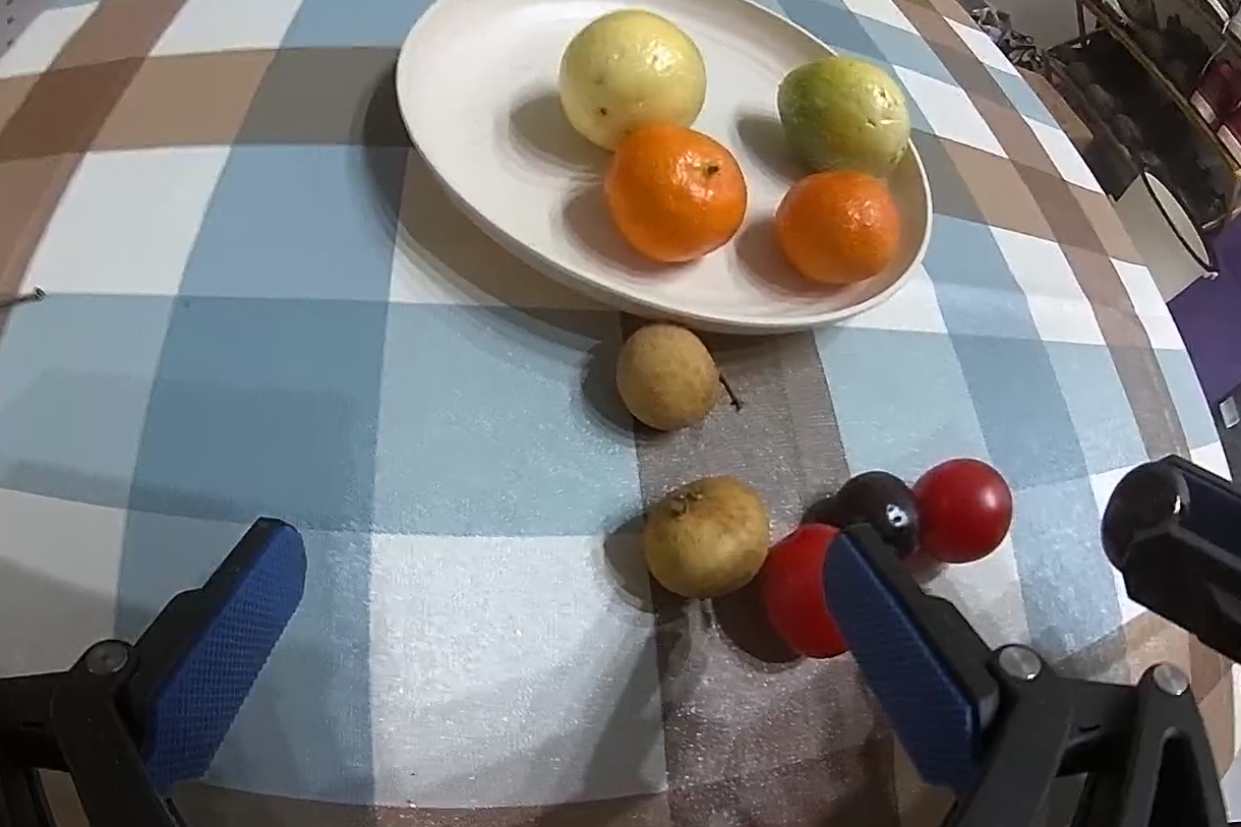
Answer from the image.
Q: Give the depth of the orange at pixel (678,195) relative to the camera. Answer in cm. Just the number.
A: 16.4
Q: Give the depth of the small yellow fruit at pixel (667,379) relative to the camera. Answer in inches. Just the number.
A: 5.7
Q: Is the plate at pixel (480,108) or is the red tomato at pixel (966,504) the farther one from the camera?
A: plate
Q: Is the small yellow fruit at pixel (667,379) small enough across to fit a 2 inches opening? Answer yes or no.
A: yes
